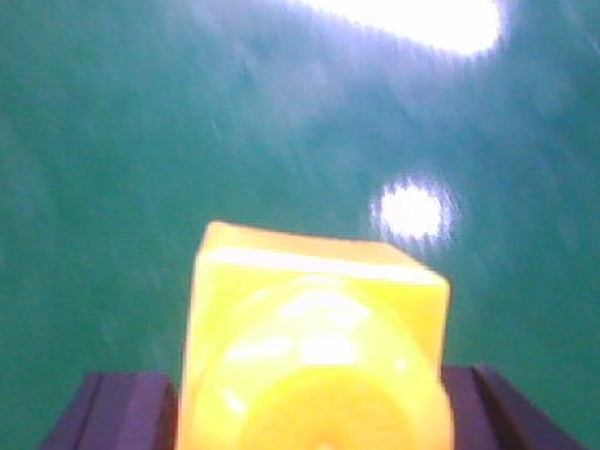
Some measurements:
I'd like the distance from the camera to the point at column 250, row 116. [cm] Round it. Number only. 32
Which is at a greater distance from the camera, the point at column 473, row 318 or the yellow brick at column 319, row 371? point at column 473, row 318
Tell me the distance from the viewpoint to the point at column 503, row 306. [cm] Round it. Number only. 31
